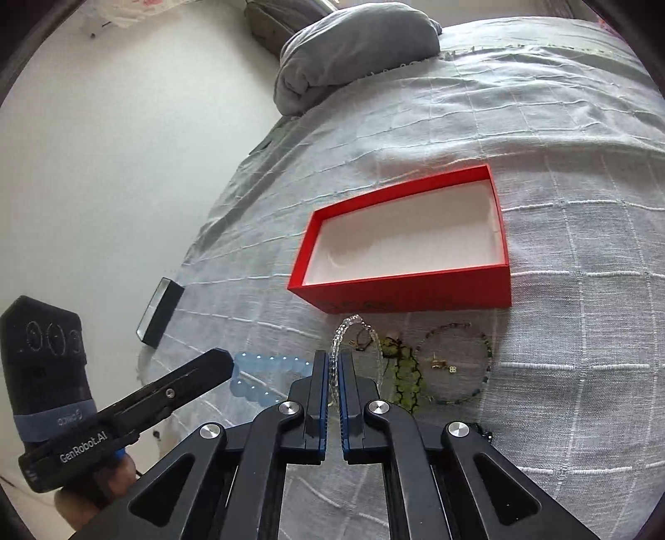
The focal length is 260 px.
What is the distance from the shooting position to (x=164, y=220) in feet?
3.69

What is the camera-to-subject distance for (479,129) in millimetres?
243

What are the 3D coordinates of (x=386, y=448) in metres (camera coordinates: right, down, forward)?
(0.016, 0.047, 0.066)

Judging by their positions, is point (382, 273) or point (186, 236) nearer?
point (382, 273)

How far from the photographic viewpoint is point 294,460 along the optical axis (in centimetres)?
6.8

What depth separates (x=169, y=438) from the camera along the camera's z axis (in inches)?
13.96

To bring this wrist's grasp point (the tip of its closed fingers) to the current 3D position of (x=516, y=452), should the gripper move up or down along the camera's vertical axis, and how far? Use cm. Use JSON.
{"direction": "down", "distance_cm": 6.6}

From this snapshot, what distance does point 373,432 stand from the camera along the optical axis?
0.07 meters

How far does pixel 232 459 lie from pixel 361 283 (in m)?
0.14

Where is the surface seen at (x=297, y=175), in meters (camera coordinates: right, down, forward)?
(-0.073, -0.234, 0.472)

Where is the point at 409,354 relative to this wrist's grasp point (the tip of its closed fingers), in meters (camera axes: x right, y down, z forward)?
(0.056, 0.011, 0.057)

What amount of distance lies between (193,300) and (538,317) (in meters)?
0.60

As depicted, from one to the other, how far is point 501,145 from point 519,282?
0.16 m

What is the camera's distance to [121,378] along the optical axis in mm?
939

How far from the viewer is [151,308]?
56.0cm

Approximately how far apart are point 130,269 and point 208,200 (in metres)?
0.61

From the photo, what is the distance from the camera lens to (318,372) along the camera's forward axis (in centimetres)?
10.2

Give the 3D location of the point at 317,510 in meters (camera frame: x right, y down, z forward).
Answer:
(-0.014, 0.189, 0.162)

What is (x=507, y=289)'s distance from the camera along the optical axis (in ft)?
0.44

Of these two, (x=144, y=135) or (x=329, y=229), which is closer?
(x=329, y=229)

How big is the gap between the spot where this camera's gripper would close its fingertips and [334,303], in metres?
0.10

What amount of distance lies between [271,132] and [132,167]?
81.6 centimetres

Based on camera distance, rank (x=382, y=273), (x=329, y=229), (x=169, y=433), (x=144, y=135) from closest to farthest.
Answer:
1. (x=382, y=273)
2. (x=329, y=229)
3. (x=169, y=433)
4. (x=144, y=135)

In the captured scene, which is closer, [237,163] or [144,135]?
[144,135]

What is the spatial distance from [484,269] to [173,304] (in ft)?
2.18

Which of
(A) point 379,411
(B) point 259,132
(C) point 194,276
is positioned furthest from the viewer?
(B) point 259,132

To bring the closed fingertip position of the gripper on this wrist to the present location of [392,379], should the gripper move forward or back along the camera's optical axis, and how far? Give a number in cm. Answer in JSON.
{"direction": "forward", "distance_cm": 5.9}
